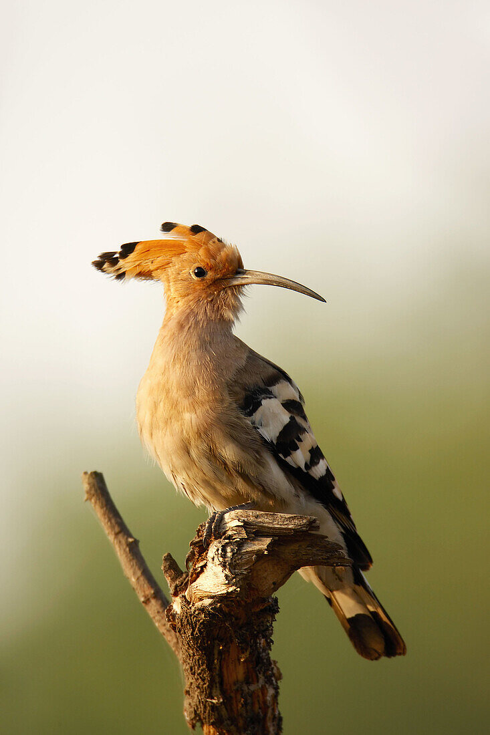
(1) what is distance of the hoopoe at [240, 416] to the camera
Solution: ~53.8 cm.
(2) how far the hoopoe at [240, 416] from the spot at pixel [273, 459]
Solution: ~3.3 cm.
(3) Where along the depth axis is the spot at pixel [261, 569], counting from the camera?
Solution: ~47.8 cm.
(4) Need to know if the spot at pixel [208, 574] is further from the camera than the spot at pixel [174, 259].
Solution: No.
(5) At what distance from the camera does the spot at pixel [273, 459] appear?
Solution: ~55.0 cm.
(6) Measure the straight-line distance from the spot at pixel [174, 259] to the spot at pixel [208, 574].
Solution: ~20.1 cm.
